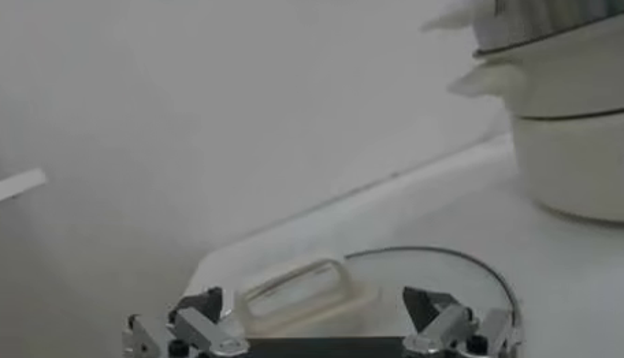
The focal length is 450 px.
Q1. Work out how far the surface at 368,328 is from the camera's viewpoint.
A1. About 33.4 cm.

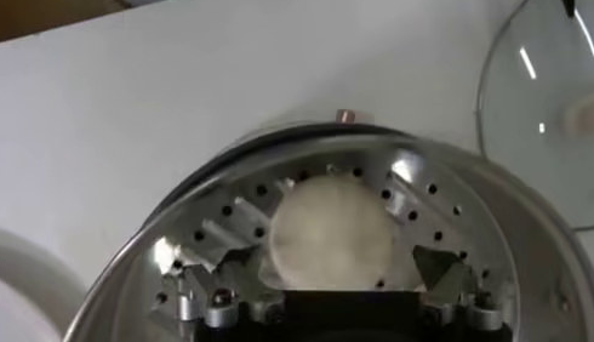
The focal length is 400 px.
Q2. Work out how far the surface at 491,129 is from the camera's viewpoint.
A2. About 41.5 cm.

